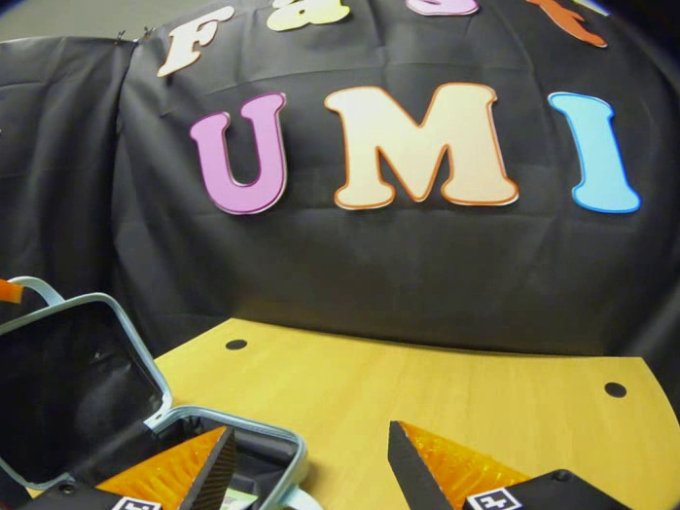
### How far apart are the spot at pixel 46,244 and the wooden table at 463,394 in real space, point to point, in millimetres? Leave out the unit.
1137

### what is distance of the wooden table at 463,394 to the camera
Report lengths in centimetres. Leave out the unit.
47

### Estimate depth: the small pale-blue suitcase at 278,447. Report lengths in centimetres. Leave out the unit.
31

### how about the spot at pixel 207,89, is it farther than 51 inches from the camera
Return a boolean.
False

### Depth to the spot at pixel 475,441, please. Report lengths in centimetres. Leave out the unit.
35

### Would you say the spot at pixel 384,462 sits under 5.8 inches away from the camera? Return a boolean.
False

